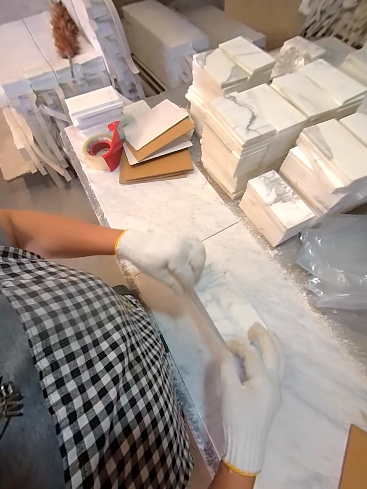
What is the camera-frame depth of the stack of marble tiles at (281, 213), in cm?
52.7
